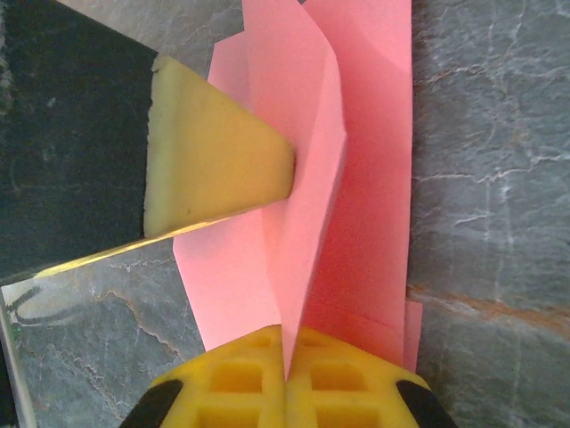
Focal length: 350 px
The distance from the camera to point (540, 290) is 67 millimeters.
Looking at point (142, 241) and point (220, 228), the one further back is point (220, 228).
The nearer to the camera, of point (134, 283) and point (204, 265), is point (204, 265).
The estimated distance from point (220, 228) to point (106, 195) is 67 millimeters.
The camera is separated from point (106, 195) by 63 millimeters.
The distance from the camera to point (183, 332) comes out to 135 millimeters.
Point (183, 332) and point (540, 290) are 117 millimeters apart.
